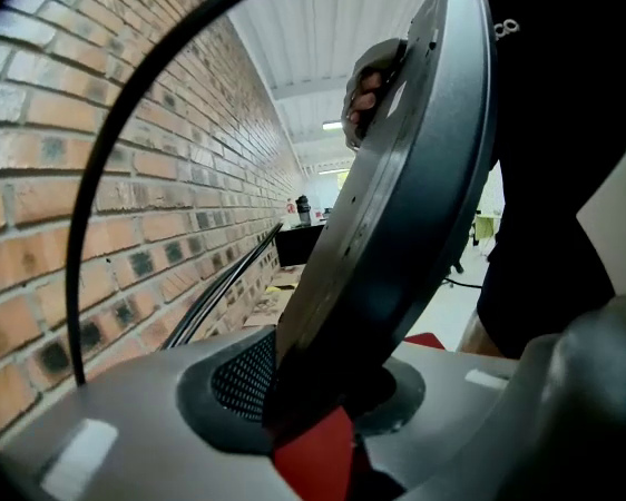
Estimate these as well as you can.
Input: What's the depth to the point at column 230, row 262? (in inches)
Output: The camera is 19.8 inches from the point at column 230, row 262.
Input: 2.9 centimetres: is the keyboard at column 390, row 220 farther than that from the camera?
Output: yes
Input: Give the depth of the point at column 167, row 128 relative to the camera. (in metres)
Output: The depth is 0.246 metres.
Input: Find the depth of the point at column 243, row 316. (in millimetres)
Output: I'd say 537 millimetres.
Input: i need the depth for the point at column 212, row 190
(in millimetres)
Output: About 436 millimetres.
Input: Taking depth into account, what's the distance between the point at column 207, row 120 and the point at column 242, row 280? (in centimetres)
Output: Best guess: 56.2 centimetres.
